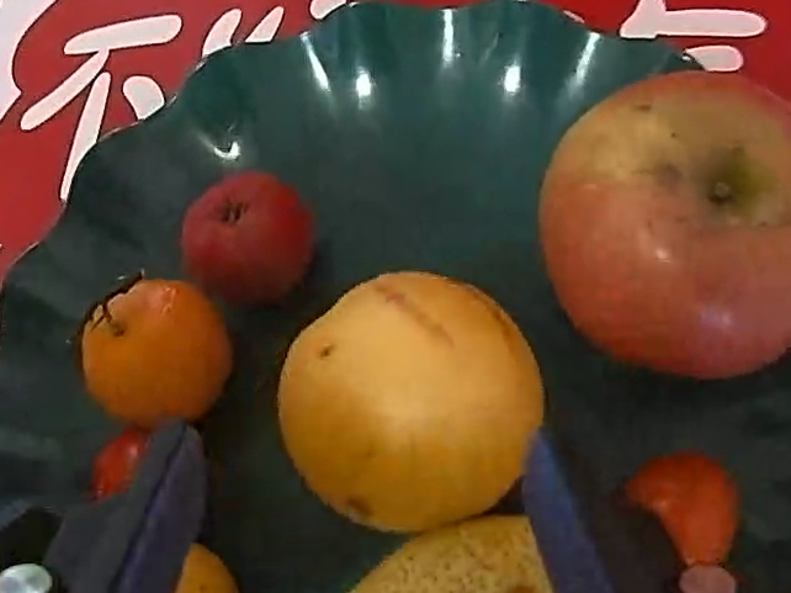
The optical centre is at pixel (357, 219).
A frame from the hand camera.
so where's the small red apple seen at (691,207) relative to the camera? x, y, z please, in centimetres, axes x right, y down, z forward. (6.1, -0.6, 13.1)
